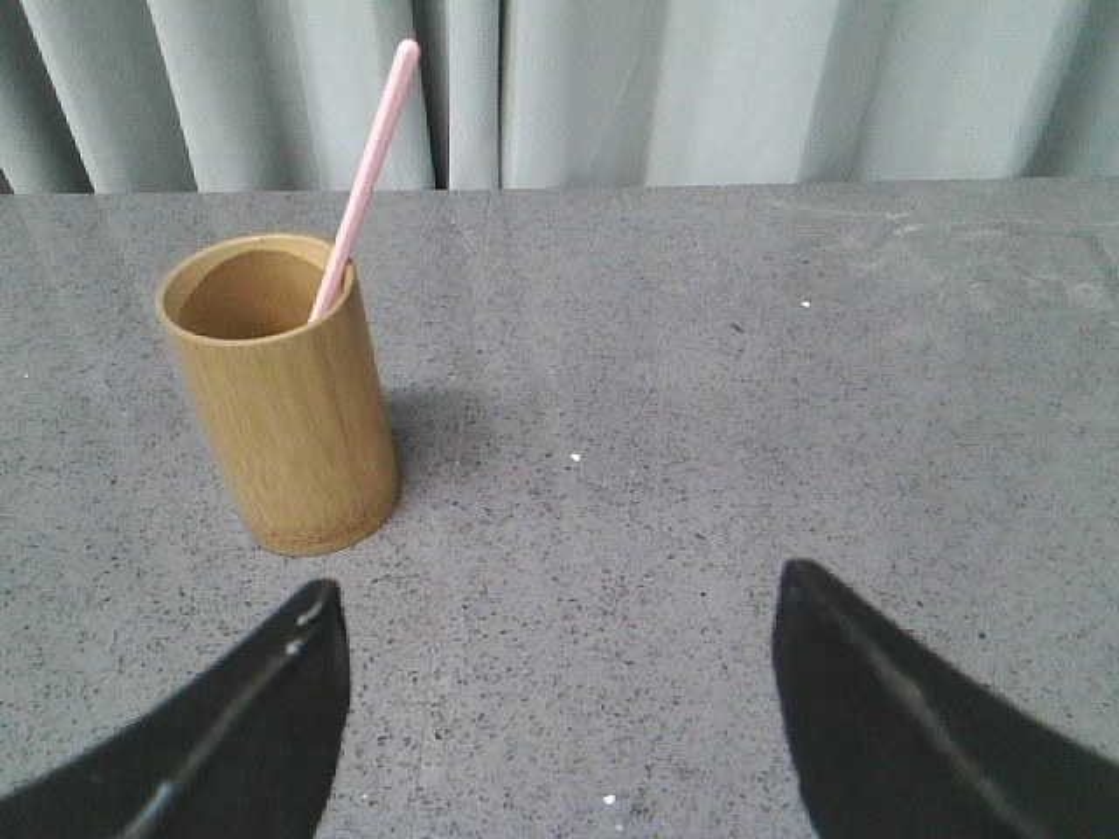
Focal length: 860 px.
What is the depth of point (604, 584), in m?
0.396
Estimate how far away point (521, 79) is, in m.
0.631
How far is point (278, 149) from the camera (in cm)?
69.7
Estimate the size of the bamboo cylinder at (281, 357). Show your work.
True size ≈ 14.9 cm
Opposite edges: (236, 237), (352, 543)
Size in the image = √((352 - 236)² + (543 - 237)²) = 327 px
